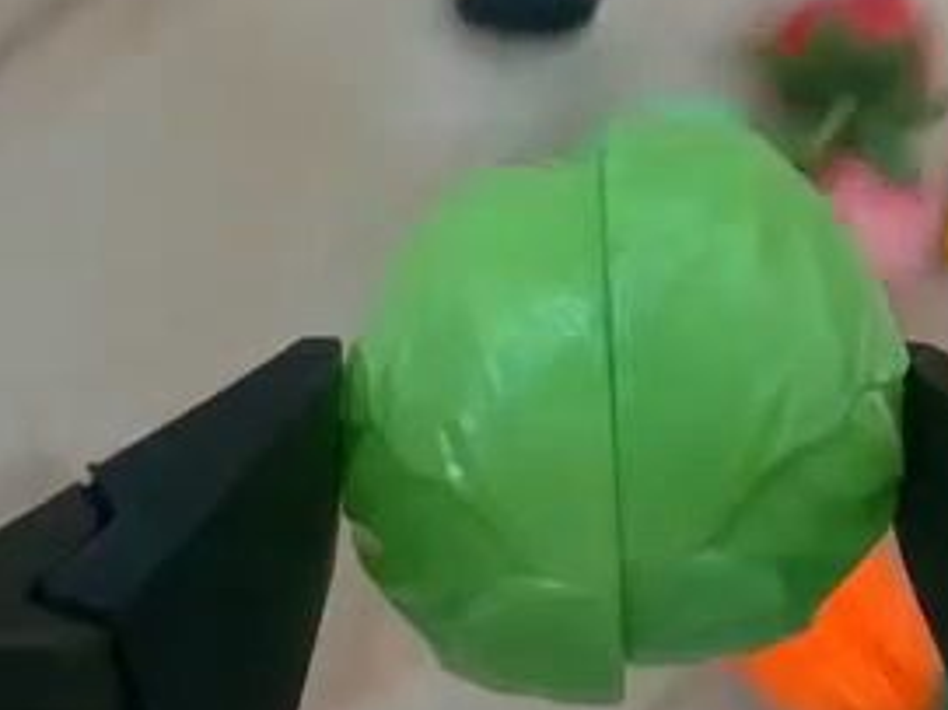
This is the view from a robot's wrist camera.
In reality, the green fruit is 4.9 cm wide.
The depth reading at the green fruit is 8.9 cm.
